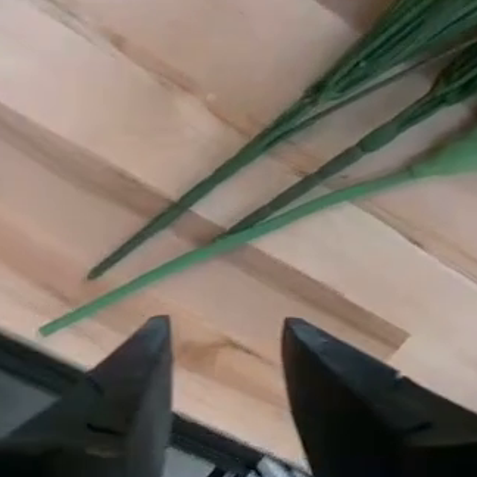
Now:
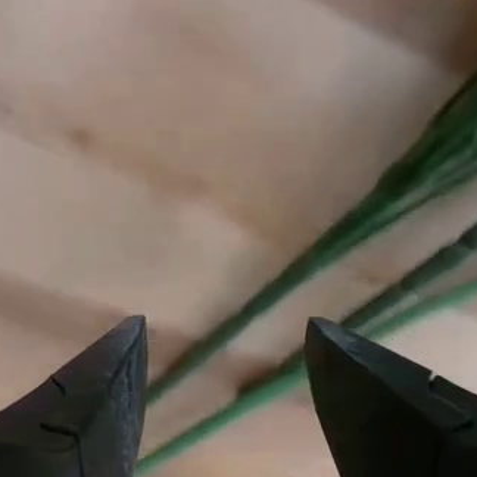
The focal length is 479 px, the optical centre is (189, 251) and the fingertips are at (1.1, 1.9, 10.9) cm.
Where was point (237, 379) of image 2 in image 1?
[194, 236]
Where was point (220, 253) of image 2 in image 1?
[196, 136]
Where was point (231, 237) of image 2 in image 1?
[204, 124]
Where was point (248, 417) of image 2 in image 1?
[194, 269]
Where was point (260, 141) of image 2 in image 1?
[230, 58]
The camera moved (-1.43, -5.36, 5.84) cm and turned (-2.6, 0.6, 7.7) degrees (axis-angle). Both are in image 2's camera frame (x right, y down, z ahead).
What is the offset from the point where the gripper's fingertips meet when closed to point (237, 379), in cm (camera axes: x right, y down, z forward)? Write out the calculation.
Same point in image 1: (194, 236)
Lens distortion: small
Corrected for the turn = (194, 236) rotated by (2.6, -0.6, -7.7) degrees = (185, 214)
Disparity in y = 214 - 379 = -165 px
Pixels from centre = 214 - 251 = -37 px
Depth = (focal length * move down - pixels from centre * move ahead) / disparity = (479 * (-5.36) - (-37) * 5.84) / (-165) = (-2567.44 - (-216.08)) / (-165) = -2351.36 / (-165) = 14.3 cm
Right of the camera = (x - centre x) * depth / focal length = (237 - 189) * 14.3 / 479 = 1.4 cm
Down from the camera = (y - centre y) * depth / focal length = (379 - 251) * 14.3 / 479 = 3.8 cm
From the fingertips = (right, down, depth) - fingertips = (1.4, 3.8, 14.3) - (1.1, 1.9, 10.9) = (0.3, 1.9, 3.4) cm
Between the fingers? no
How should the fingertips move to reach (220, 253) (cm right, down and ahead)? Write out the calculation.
Same point in image 1: (196, 136)
Lens distortion: small
Corrected for the turn = (196, 136) rotated by (2.6, -0.6, -7.7) degrees = (174, 113)
Disparity in y = 113 - 253 = -140 px
Pixels from centre = 113 - 251 = -138 px
Depth = (focal length * move down - pixels from centre * move ahead) / disparity = (479 * (-5.36) - (-138) * 5.84) / (-140) = (-2567.44 - (-805.92)) / (-140) = -1761.52 / (-140) = 12.6 cm
Right of the camera = (x - centre x) * depth / focal length = (220 - 189) * 12.6 / 479 = 0.8 cm
Down from the camera = (y - centre y) * depth / focal length = (253 - 251) * 12.6 / 479 = 0.1 cm
From the fingertips = (right, down, depth) - fingertips = (0.8, 0.1, 12.6) - (1.1, 1.9, 10.9) = (-0.3, -1.8, 1.7) cm
Between the fingers? no
